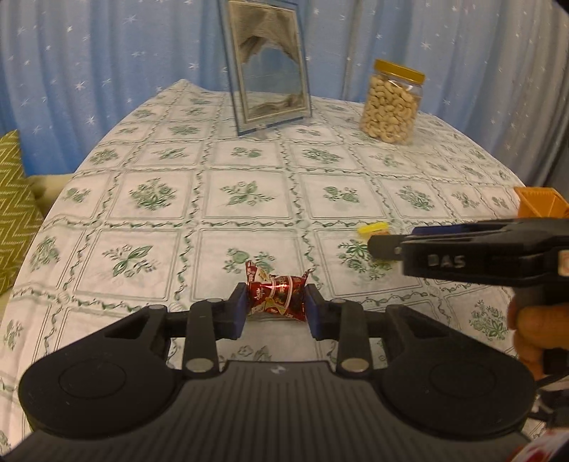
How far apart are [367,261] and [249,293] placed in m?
0.113

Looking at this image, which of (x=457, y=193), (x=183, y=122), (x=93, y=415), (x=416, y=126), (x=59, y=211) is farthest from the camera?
(x=416, y=126)

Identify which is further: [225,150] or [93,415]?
[225,150]

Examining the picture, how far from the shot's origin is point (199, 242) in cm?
21.0

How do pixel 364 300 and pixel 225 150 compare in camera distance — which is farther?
pixel 225 150

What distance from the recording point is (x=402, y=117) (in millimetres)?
384

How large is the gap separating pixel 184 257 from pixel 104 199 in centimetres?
12.8

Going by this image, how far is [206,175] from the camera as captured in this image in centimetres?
28.0

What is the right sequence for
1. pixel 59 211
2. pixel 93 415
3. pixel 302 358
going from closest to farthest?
pixel 93 415
pixel 302 358
pixel 59 211

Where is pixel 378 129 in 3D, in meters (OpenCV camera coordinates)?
(0.173, -0.163, 0.408)

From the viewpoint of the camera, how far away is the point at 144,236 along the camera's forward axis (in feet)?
0.679

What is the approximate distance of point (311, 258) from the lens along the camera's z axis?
20.8 centimetres

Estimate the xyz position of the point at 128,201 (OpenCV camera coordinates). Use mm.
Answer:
(-150, -24, 238)

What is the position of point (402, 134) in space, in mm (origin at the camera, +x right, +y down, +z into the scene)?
(216, -155, 402)

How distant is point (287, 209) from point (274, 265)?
0.226 feet

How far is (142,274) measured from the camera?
0.589 feet

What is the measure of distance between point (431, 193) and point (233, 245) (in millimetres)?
258

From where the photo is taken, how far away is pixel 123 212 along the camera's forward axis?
0.741ft

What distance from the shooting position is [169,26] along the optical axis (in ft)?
1.544

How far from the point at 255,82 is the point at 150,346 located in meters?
0.354

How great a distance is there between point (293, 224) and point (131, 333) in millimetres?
176

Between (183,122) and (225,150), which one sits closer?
(225,150)

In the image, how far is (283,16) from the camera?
32.3cm
